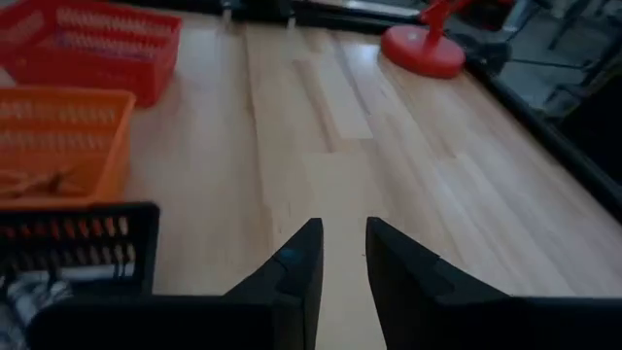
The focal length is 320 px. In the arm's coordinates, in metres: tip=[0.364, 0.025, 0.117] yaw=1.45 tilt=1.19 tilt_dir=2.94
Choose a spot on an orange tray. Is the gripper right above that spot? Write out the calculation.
Orange tray: at (63, 124)
Where the gripper would land: below the image
Gap right in the image ≈ -0.197 m
Gap up in the image ≈ 0.142 m
Image right, in the arm's axes = (cos(yaw), sin(yaw)) = (cos(1.45), sin(1.45)) = (0.121, 0.993)
Image up, in the arm's axes = (-sin(yaw), cos(yaw)) = (-0.993, 0.121)
Move = gap right * image right + gap up * image up = -0.197 * (0.121, 0.993) + 0.142 * (-0.993, 0.121) = (-0.165, -0.178) m
Goal = tip + move = (0.364, 0.025) + (-0.165, -0.178) = (0.199, -0.153) m
Distance to move = sqrt((-0.165)^2 + (-0.178)^2) = 0.243 m
Lined up (within 0.02 m)? 0.243 >= 0.02, so no
